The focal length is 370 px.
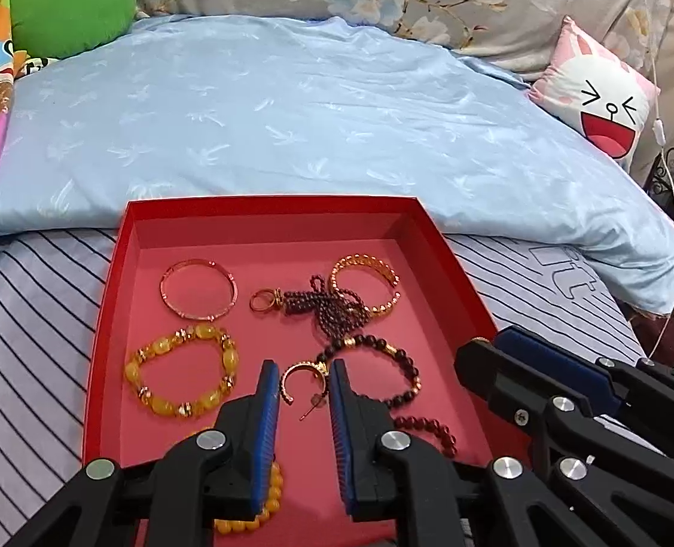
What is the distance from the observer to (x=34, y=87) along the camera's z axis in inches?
15.34

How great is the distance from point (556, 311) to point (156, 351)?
0.35 meters

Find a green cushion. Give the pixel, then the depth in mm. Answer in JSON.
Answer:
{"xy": [72, 6], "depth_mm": 469}

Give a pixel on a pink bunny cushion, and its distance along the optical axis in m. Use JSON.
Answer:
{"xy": [595, 101], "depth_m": 0.747}

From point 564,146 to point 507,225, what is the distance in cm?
47.9

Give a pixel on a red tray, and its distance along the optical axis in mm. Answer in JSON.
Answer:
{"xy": [105, 317], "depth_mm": 178}

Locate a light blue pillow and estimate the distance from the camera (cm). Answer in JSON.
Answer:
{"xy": [290, 125], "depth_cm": 39.1}

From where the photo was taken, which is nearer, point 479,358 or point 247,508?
point 247,508

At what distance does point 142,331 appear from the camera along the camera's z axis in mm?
223

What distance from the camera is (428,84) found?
66.0cm

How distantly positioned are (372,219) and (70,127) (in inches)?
14.00

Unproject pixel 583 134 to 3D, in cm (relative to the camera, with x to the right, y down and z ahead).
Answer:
(70.0, -38.3, 80.6)

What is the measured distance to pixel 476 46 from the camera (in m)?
0.91

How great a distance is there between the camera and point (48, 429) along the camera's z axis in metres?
0.16

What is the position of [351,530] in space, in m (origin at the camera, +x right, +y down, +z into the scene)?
(0.012, 0.140, 0.166)

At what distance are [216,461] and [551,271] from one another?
40.2 centimetres

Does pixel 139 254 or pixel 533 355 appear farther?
pixel 139 254

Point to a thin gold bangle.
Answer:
(199, 288)

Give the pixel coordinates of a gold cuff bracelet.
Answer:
[365,282]

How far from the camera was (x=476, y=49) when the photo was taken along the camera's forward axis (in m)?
0.91

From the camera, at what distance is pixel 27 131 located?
0.29 m

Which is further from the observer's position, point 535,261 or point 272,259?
point 535,261

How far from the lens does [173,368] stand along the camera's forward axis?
0.690ft
